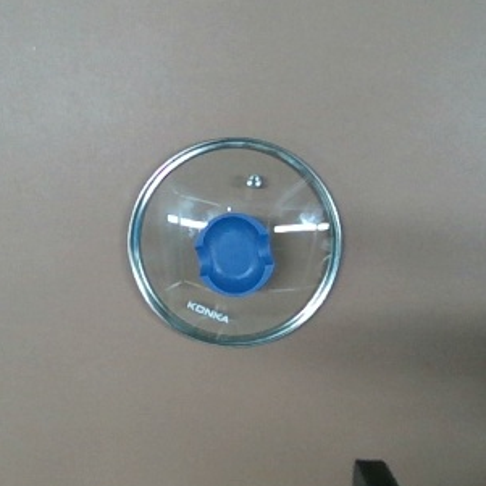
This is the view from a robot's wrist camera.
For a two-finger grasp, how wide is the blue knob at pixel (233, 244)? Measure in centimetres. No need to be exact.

5 cm

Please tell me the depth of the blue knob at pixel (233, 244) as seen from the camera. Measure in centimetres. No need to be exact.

46 cm

